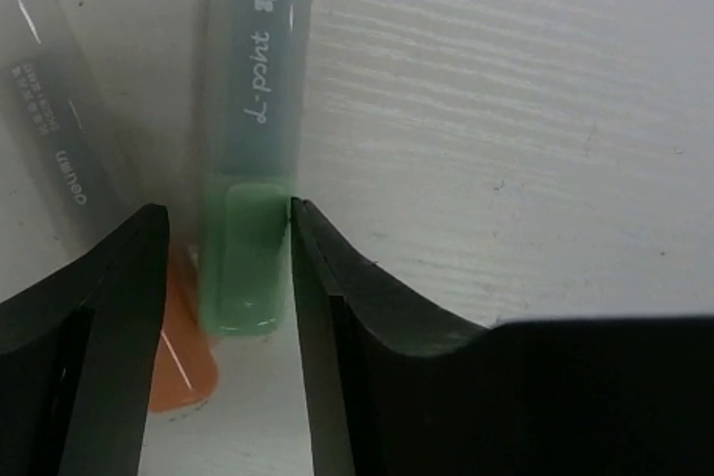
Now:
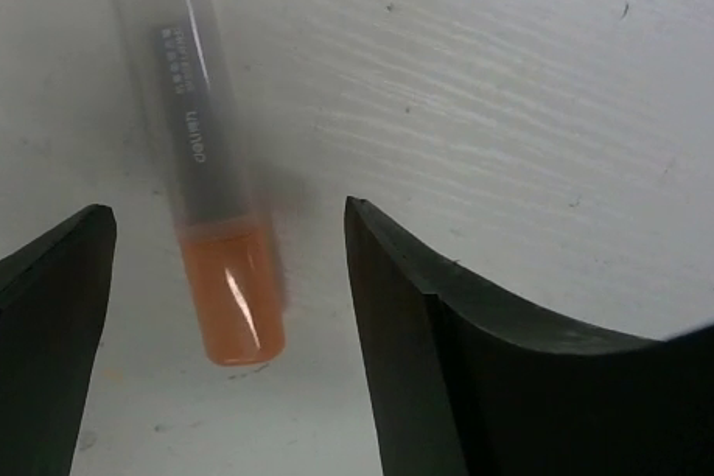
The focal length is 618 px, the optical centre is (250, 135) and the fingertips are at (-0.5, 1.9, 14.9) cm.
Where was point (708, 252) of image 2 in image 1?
[648, 216]
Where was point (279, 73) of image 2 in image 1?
[153, 95]
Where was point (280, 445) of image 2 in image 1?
out of view
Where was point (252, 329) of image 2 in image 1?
[182, 370]
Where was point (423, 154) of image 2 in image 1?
[328, 157]
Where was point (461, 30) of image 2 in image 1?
[343, 19]
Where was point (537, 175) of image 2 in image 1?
[454, 161]
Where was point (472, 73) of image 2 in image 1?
[364, 64]
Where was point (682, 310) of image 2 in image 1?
[630, 280]
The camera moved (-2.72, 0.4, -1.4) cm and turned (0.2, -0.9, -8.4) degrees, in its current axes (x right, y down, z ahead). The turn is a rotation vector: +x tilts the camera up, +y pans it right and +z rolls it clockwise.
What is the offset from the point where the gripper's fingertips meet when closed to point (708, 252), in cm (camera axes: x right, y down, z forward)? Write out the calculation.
Match in image 1: (648, 216)
Lens distortion: small
With the camera's turn undone = (648, 216) rotated by (-0.2, 0.9, 8.4) degrees = (646, 278)
Disparity in x = 646 - 708 = -62 px
Pixels from centre = 646 - 250 = 396 px
Depth = (focal length * move right - pixels from centre * move ahead) / disparity = (618 * (-2.72) - 396 * (-1.4)) / (-62) = (-1680.96 - (-554.4)) / (-62) = -1126.56 / (-62) = 18.2 cm
Right of the camera: about 13.7 cm
Down from the camera: about 3.5 cm
Offset = (right, down, depth) - fingertips = (13.7, 3.5, 18.2) - (-0.5, 1.9, 14.9) = (14.2, 1.6, 3.3) cm
Would the fingertips close on that exact spot? no
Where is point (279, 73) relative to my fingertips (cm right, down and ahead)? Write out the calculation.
Match in image 1: (153, 95)
Lens distortion: small
With the camera's turn undone = (153, 95) rotated by (-0.2, 0.9, 8.4) degrees = (170, 84)
Disparity in x = 170 - 279 = -109 px
Pixels from centre = 170 - 250 = -80 px
Depth = (focal length * move right - pixels from centre * move ahead) / disparity = (618 * (-2.72) - (-80) * (-1.4)) / (-109) = (-1680.96 - 112) / (-109) = -1792.96 / (-109) = 16.4 cm
Right of the camera = (x - centre x) * depth / focal length = (279 - 250) * 16.4 / 618 = 0.8 cm
Down from the camera = (y - centre y) * depth / focal length = (73 - 135) * 16.4 / 618 = -1.6 cm
Offset = (right, down, depth) - fingertips = (0.8, -1.6, 16.4) - (-0.5, 1.9, 14.9) = (1.3, -3.5, 1.5) cm
Would the fingertips close on that exact spot? no
